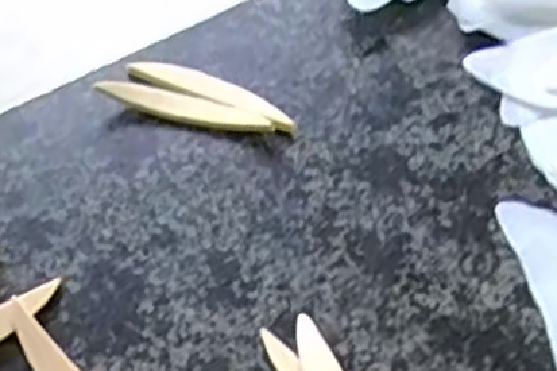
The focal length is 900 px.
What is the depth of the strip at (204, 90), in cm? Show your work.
Edges: (127, 64), (295, 125)
True size ≈ 8.1 cm
Size in the image = sqrt((295 - 127)^2 + (125 - 64)^2) = 179 px
Depth = focal length * true size / size in the image = 900 * 8.1 / 179 = 40.7 cm
